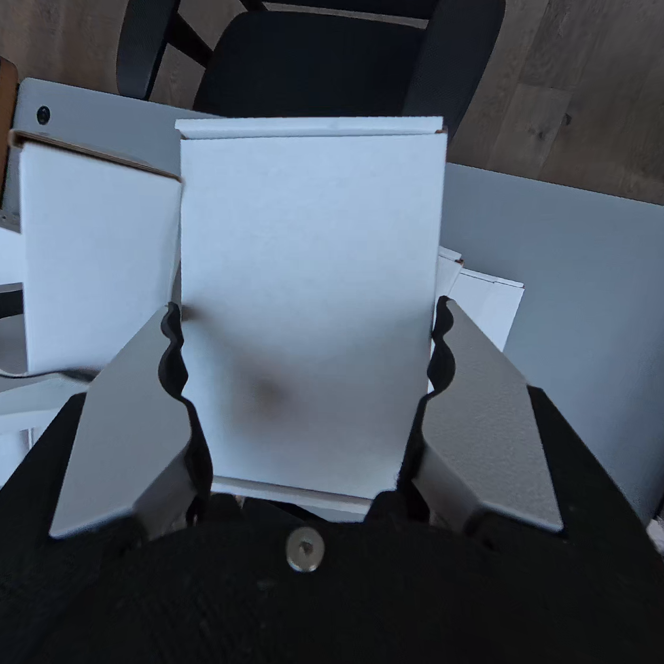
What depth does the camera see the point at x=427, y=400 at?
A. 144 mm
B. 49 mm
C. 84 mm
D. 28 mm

C.

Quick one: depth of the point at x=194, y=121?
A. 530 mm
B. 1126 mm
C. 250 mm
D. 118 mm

D.

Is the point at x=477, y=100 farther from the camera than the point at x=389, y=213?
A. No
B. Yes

B.

